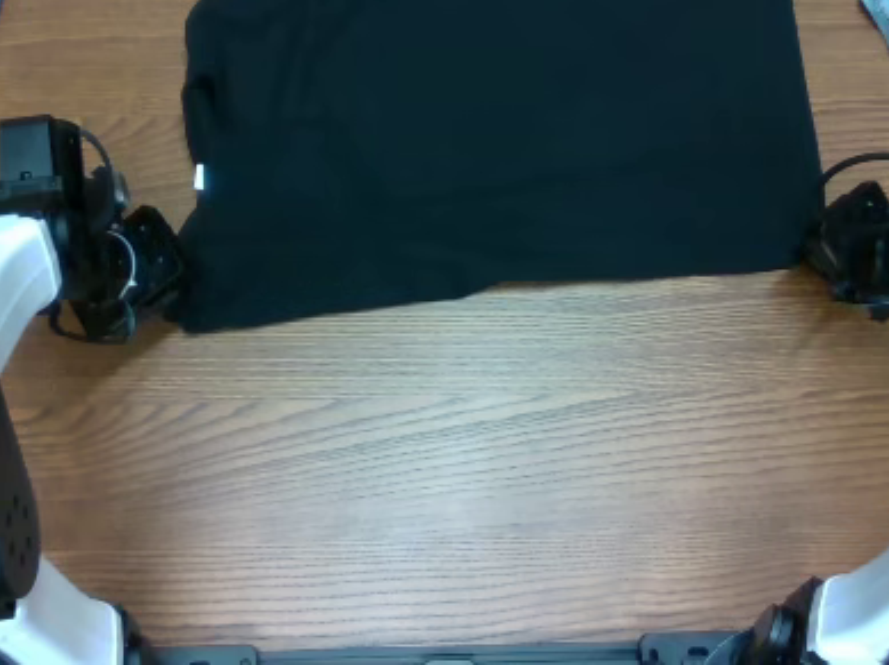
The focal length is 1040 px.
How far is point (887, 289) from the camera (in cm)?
82.5
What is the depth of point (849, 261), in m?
0.846
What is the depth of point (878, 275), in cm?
81.8
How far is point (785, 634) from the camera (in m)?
0.701
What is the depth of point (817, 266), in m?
0.870
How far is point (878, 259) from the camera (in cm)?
81.3
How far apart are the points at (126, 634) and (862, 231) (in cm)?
63.6
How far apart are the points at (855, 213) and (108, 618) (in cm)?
64.5
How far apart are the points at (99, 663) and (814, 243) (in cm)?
62.0
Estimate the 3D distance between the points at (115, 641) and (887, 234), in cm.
63.9
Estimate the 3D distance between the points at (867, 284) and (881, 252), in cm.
3.9
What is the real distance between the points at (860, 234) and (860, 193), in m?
0.035
